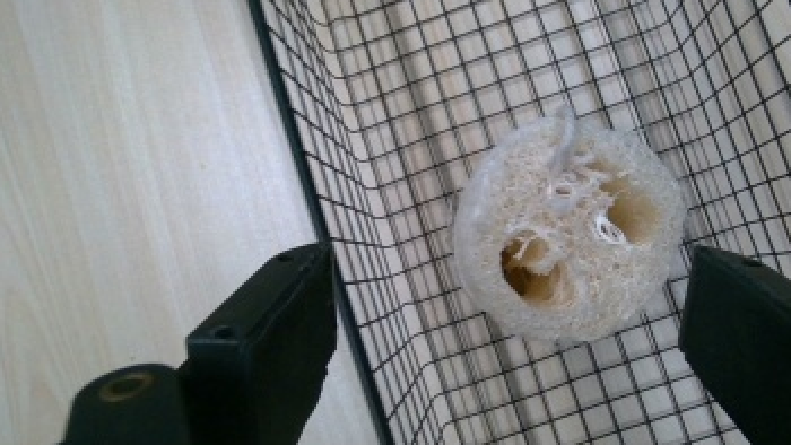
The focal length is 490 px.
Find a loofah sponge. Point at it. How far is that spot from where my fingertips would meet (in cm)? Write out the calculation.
Where the fingertips would meet: at (499, 263), depth ≈ 11.2 cm
Loofah sponge: at (568, 220), depth ≈ 12.9 cm
Ahead = object depth − fingertip depth = 12.9 − 11.2 = 1.7 cm
Right of the fingertips ≈ 2.0 cm
Down from the fingertips ≈ -1.0 cm
Straight-line distance = √(ahead² + right² + down²) = √(1.7² + 2.0² + (-1.0)²) = 2.8 cm
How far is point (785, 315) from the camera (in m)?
0.070
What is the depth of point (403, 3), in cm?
22.0
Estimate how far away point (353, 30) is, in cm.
22.1
